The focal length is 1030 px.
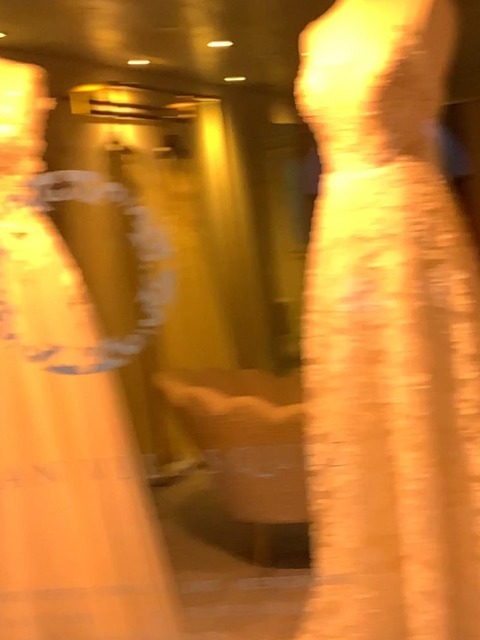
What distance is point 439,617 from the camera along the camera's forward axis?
2314 millimetres

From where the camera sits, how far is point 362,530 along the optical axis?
2379 millimetres

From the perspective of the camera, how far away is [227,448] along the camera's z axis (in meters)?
3.52

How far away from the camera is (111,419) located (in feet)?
8.65

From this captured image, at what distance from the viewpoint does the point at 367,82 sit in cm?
229

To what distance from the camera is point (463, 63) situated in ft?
14.9

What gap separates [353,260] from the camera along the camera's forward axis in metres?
2.38

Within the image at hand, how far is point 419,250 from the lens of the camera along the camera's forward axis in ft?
7.53

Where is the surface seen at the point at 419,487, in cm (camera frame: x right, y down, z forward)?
(41, 38, 232)

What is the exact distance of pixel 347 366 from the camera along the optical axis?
2.39m

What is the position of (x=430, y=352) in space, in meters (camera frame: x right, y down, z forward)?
(0.42, 0.07, 2.30)
